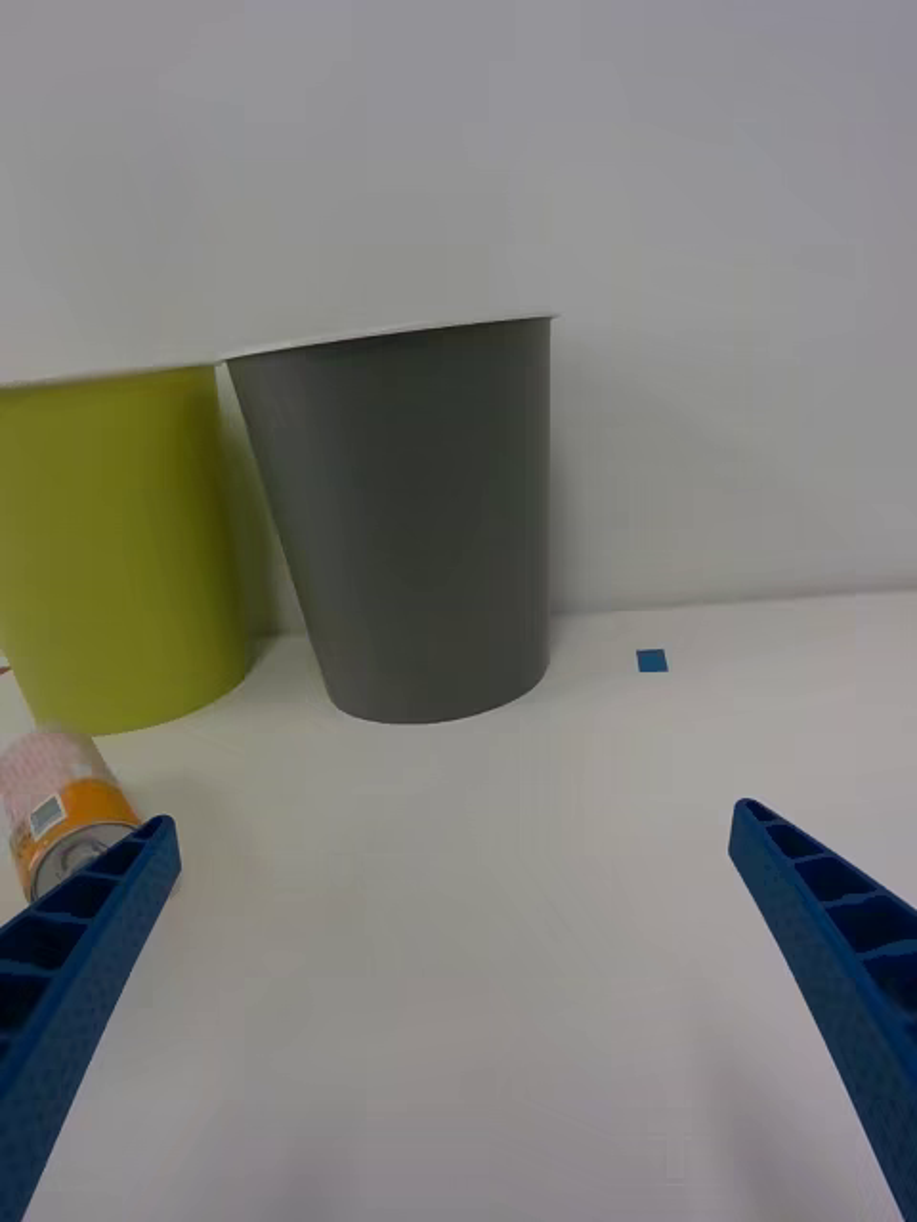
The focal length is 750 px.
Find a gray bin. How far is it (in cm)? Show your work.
Position in the image: (409, 526)
Edges: (386, 334), (430, 723)
Size in the image = sqrt((430 - 386)**2 + (723 - 334)**2) = 391 px
True size ~ 22.7 cm
Distance from the camera = focal length * true size / size in the image = 750 * 22.7 / 391 = 43.5 cm
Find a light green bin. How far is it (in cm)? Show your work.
Position in the image: (119, 550)
Edges: (94, 380), (132, 728)
Size in the image = sqrt((132 - 94)**2 + (728 - 380)**2) = 350 px
True size ~ 22.6 cm
Distance from the camera = focal length * true size / size in the image = 750 * 22.6 / 350 = 48.4 cm
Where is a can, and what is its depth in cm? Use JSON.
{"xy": [52, 804], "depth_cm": 32.3}
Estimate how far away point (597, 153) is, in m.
0.492
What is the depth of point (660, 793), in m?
0.366
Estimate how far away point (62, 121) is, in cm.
52.4
